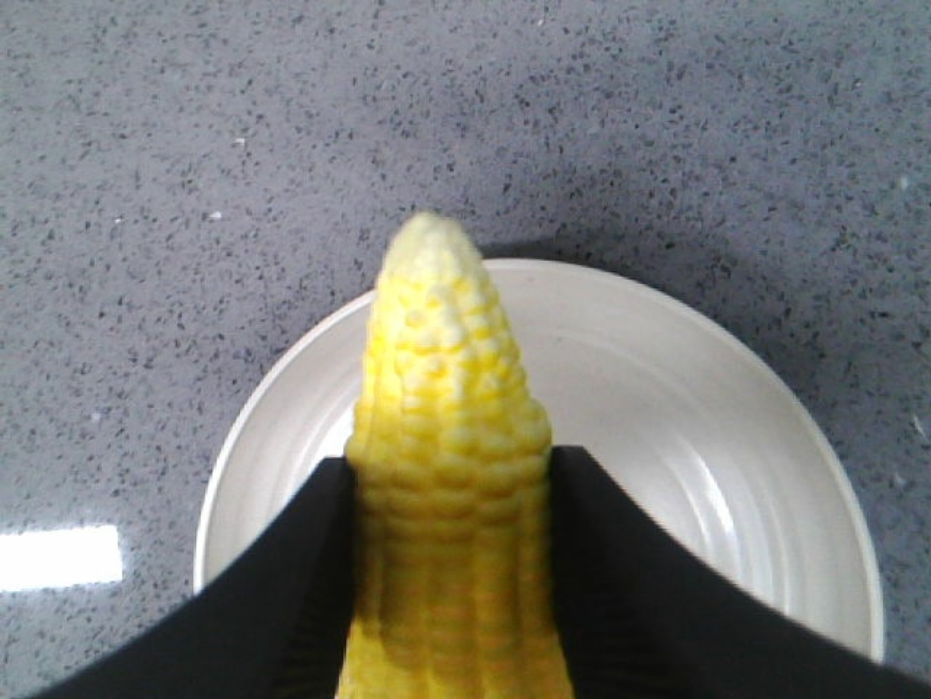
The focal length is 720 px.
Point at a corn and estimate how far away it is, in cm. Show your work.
Location: (447, 447)
Endpoints: (346, 456), (547, 456)
Size in pixels = 547 − 346 = 201 px
Physical size ≈ 3.1 cm
Depth = focal length × physical size ÷ size in pixels = 720 × 3.1 ÷ 201 = 11.1 cm
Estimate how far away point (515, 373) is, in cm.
11.1
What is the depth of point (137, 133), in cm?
27.2
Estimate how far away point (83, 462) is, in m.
0.271
